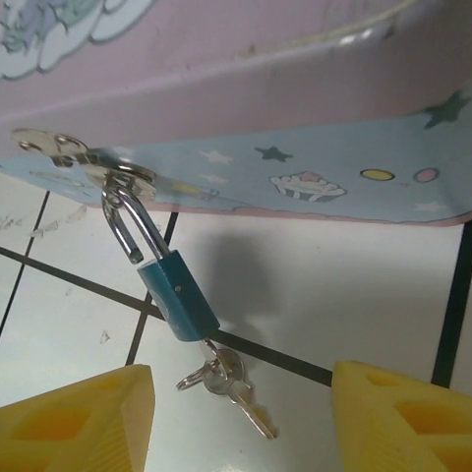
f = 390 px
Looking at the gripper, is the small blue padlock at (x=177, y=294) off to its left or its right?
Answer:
left
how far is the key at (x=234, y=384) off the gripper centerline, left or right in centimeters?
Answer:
0.2 to the left
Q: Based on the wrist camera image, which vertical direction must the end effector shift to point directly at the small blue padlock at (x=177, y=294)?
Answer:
up
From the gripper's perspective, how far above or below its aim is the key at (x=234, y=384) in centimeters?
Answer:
2.0 down
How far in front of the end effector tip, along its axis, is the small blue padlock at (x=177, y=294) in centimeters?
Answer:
1.8
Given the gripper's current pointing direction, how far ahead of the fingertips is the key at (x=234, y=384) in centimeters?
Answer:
1.8
